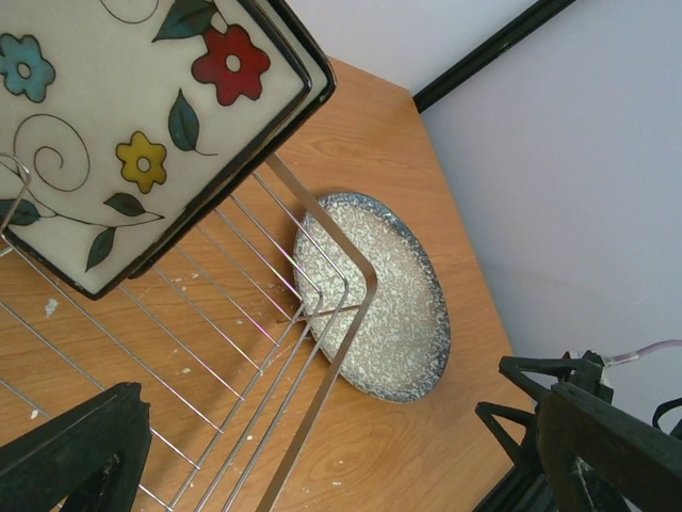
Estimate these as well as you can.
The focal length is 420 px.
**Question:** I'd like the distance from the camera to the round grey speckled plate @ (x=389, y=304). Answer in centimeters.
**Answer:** I'd say 54.6 cm.

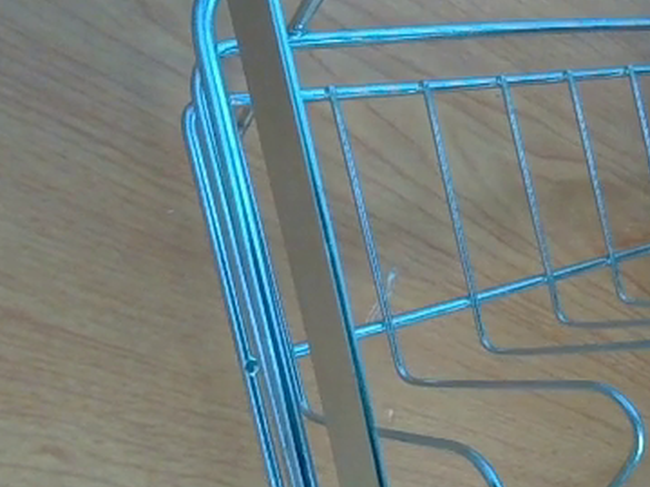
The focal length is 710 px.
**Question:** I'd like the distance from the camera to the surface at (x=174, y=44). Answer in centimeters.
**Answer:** I'd say 19.9 cm.

